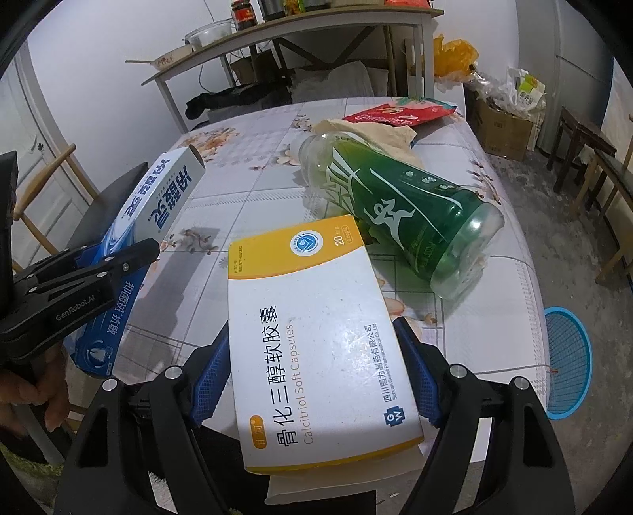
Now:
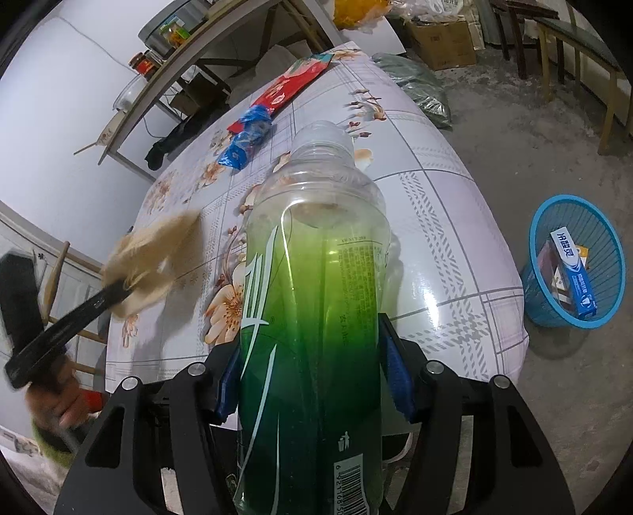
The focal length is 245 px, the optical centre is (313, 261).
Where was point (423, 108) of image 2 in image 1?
hidden
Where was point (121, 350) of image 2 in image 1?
hidden
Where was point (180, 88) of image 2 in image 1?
[248, 54]
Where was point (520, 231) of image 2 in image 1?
hidden
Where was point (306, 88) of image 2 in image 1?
[420, 128]
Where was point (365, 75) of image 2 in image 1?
[476, 148]
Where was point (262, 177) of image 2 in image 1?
hidden
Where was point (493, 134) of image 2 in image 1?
hidden
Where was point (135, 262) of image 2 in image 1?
moved
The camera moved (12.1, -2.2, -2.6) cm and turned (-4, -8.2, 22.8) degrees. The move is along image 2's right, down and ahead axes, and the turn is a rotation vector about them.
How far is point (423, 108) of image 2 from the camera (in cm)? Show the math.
Match in image 1: hidden, so can't triangulate
Depth ≈ 69.9 cm
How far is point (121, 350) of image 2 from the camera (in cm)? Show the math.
Match in image 1: hidden, so can't triangulate
Depth ≈ 29.5 cm
